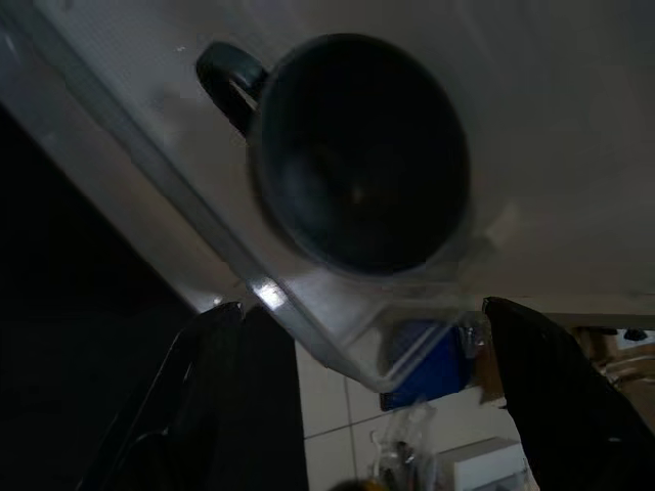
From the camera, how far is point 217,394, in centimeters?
8.8 centimeters
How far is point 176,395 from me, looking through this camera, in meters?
0.070 meters
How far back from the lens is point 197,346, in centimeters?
8.0 centimeters
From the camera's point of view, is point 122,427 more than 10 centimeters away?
no
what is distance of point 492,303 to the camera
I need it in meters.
0.104 meters
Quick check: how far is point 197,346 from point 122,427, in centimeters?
1.8 centimeters
